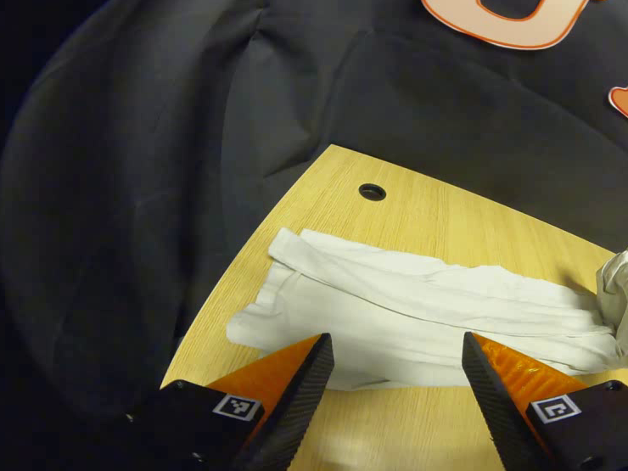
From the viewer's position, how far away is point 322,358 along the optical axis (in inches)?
4.99

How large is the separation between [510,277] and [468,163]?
0.323 metres

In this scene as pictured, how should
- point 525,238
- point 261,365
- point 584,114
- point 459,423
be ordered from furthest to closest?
1. point 525,238
2. point 584,114
3. point 459,423
4. point 261,365

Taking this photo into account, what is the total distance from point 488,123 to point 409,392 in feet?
1.872

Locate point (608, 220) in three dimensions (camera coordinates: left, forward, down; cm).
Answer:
(-76.2, 38.6, -3.8)

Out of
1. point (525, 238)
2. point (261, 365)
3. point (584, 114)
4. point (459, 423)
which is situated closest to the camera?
point (261, 365)

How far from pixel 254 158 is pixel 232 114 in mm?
120

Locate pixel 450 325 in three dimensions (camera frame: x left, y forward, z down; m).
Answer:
(-0.179, 0.318, 0.146)

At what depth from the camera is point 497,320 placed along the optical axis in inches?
12.56

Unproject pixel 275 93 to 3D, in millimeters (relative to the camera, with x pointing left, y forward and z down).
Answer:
(101, 478, -318)

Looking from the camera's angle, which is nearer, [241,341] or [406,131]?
[241,341]

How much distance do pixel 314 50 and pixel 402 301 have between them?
0.538 meters

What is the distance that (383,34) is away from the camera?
0.389 m

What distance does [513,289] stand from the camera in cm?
36.7

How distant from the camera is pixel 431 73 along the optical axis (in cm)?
41.1

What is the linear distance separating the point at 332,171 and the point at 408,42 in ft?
1.200

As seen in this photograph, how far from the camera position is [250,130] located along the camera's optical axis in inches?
20.27

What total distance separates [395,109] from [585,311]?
66.5 cm

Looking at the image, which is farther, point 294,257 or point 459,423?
point 294,257

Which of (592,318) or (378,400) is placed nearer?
(378,400)

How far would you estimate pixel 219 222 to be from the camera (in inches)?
25.71

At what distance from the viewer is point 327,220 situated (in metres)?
0.467

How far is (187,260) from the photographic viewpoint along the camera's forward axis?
0.714m
